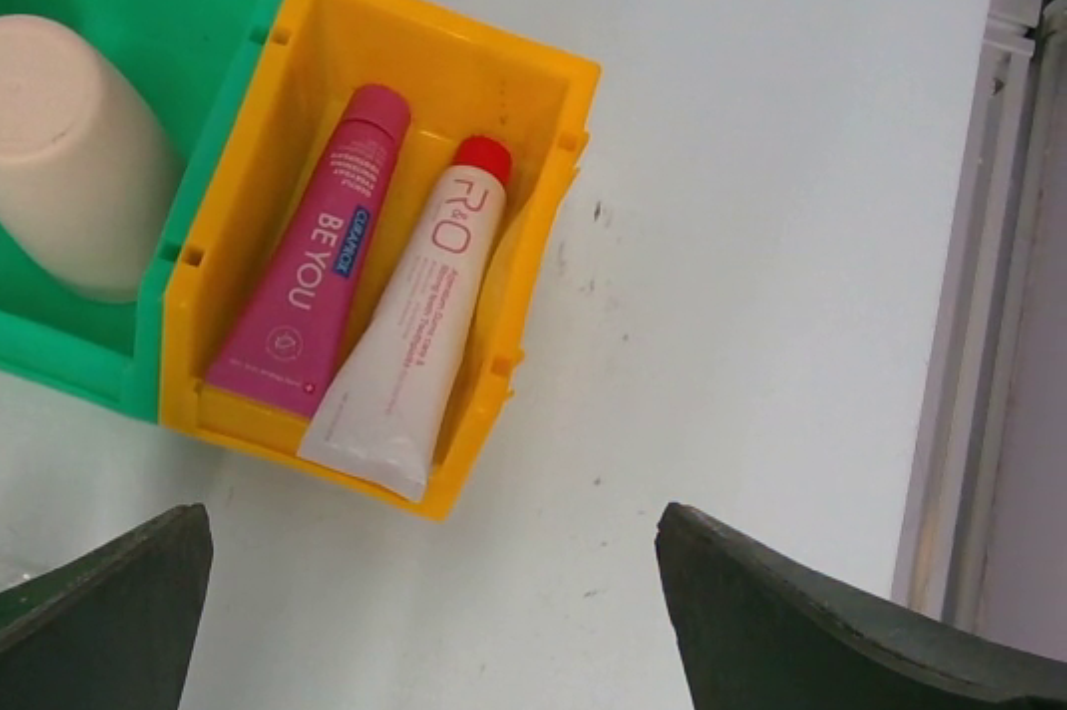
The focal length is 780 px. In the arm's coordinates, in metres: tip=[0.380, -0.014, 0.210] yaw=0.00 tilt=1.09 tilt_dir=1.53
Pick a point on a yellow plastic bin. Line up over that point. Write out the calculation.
Yellow plastic bin: pixel (346, 30)
Where the gripper would land: (401, 562)
Gap right in the picture ≈ -0.024 m
Gap up in the picture ≈ 0.202 m
Picture right, in the arm's axes = (cos(yaw), sin(yaw)) = (cos(0.00), sin(0.00)) = (1.000, 0.000)
Picture up, in the arm's axes = (-sin(yaw), cos(yaw)) = (0.000, 1.000)
Move = gap right × picture right + gap up × picture up = -0.024 × (1.000, 0.000) + 0.202 × (0.000, 1.000) = (-0.024, 0.202) m
Goal = tip + move = (0.380, -0.014) + (-0.024, 0.202) = (0.356, 0.188) m
Length of the move = √((-0.024)² + 0.202²) = 0.203 m
Lined up already (within 0.02 m)? 0.203 ≥ 0.02, so no
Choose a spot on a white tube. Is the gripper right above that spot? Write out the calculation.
White tube: pixel (373, 429)
Where the gripper would land: (401, 562)
Gap right in the picture ≈ -0.012 m
Gap up in the picture ≈ 0.046 m
Picture right, in the arm's axes = (cos(yaw), sin(yaw)) = (cos(0.00), sin(0.00)) = (1.000, 0.000)
Picture up, in the arm's axes = (-sin(yaw), cos(yaw)) = (0.000, 1.000)
Move = gap right × picture right + gap up × picture up = -0.012 × (1.000, 0.000) + 0.046 × (0.000, 1.000) = (-0.012, 0.046) m
Goal = tip + move = (0.380, -0.014) + (-0.012, 0.046) = (0.368, 0.032) m
Length of the move = √((-0.012)² + 0.046²) = 0.048 m
Lined up (within 0.02 m)? 0.048 ≥ 0.02, so no
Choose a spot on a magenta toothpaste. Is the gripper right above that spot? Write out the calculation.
Magenta toothpaste: pixel (276, 359)
Where the gripper would land: (401, 562)
Gap right in the picture ≈ -0.049 m
Gap up in the picture ≈ 0.074 m
Picture right, in the arm's axes = (cos(yaw), sin(yaw)) = (cos(0.00), sin(0.00)) = (1.000, 0.000)
Picture up, in the arm's axes = (-sin(yaw), cos(yaw)) = (0.000, 1.000)
Move = gap right × picture right + gap up × picture up = -0.049 × (1.000, 0.000) + 0.074 × (0.000, 1.000) = (-0.049, 0.074) m
Goal = tip + move = (0.380, -0.014) + (-0.049, 0.074) = (0.331, 0.060) m
Length of the move = √((-0.049)² + 0.074²) = 0.089 m
Lined up (within 0.02 m)? 0.089 ≥ 0.02, so no
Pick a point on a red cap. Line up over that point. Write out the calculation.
Red cap: pixel (479, 150)
Where the gripper would land: (401, 562)
Gap right in the picture ≈ 0.032 m
Gap up in the picture ≈ 0.173 m
Picture right, in the arm's axes = (cos(yaw), sin(yaw)) = (cos(0.00), sin(0.00)) = (1.000, 0.000)
Picture up, in the arm's axes = (-sin(yaw), cos(yaw)) = (0.000, 1.000)
Move = gap right × picture right + gap up × picture up = 0.032 × (1.000, 0.000) + 0.173 × (0.000, 1.000) = (0.032, 0.173) m
Goal = tip + move = (0.380, -0.014) + (0.032, 0.173) = (0.412, 0.159) m
Length of the move = √(0.032² + 0.173²) = 0.176 m
Lined up already (within 0.02 m)? 0.176 ≥ 0.02, so no
